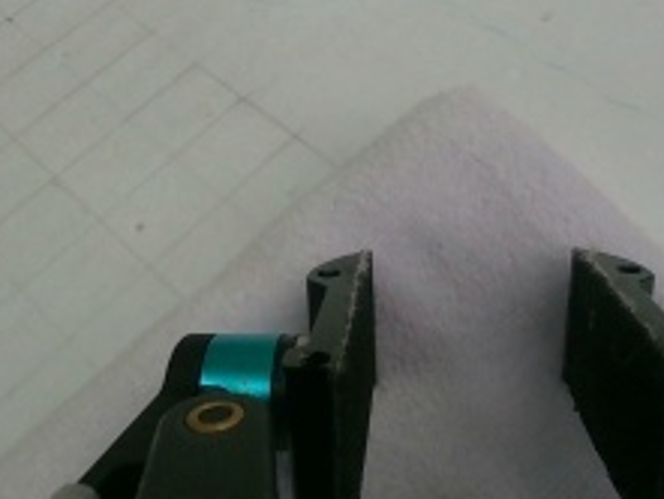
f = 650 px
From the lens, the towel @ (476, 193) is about 14.0 centimetres away.
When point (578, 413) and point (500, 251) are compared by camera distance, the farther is point (500, 251).
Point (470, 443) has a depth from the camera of 10.8 centimetres.
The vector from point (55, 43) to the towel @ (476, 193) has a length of 13.1 centimetres.
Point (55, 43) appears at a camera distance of 19.6 centimetres.
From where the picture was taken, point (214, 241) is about 15.7 centimetres away.
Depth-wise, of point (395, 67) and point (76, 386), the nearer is point (76, 386).
